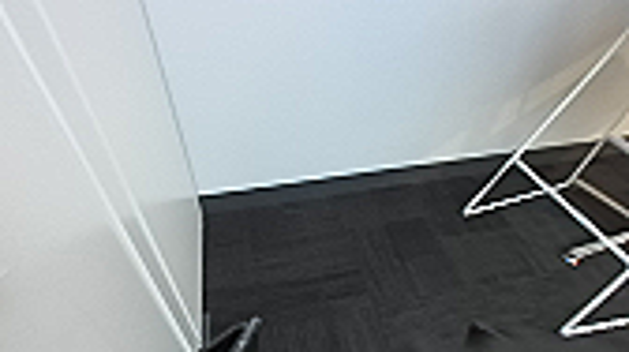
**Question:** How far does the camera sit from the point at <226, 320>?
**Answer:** 100.4 cm

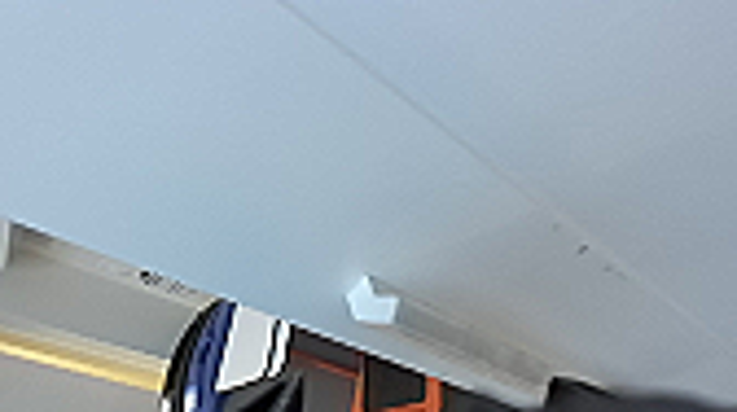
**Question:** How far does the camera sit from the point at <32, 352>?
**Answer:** 172.4 cm

